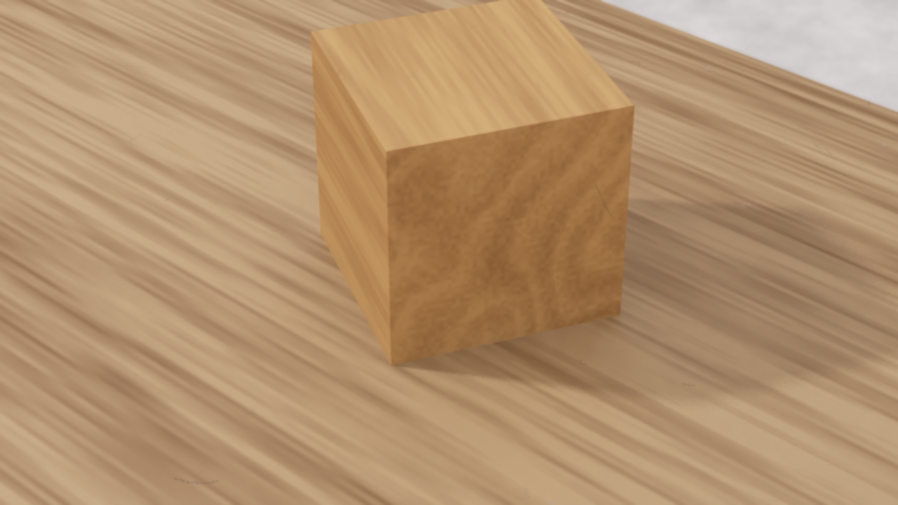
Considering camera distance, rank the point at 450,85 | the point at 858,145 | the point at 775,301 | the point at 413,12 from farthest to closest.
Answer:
the point at 413,12 → the point at 858,145 → the point at 775,301 → the point at 450,85

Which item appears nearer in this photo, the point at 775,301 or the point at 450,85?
the point at 450,85

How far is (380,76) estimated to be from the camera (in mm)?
415

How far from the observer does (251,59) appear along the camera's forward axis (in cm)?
54.7

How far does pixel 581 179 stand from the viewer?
1.348 ft

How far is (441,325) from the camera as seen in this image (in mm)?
420

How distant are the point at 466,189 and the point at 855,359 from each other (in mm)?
104

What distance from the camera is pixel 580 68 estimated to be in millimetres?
419

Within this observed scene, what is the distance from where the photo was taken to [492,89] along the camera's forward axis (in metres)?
0.410

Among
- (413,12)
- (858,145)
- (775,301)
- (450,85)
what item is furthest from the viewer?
(413,12)

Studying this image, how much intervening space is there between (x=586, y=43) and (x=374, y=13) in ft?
0.231

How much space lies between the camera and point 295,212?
0.476 m

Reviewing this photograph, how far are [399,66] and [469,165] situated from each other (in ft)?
0.120

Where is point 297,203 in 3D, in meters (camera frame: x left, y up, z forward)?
(0.041, 0.013, 0.480)

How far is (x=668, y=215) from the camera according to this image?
0.475 metres

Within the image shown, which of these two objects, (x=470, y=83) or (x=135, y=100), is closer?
(x=470, y=83)

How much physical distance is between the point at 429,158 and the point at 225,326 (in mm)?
76

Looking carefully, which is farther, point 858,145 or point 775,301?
point 858,145

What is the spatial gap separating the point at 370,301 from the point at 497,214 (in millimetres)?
43

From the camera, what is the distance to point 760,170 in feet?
1.620

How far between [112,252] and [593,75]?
5.35 inches

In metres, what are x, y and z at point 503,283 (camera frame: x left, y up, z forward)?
(-0.013, -0.007, 0.420)

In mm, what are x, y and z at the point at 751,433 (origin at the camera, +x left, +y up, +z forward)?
(-69, -41, 402)
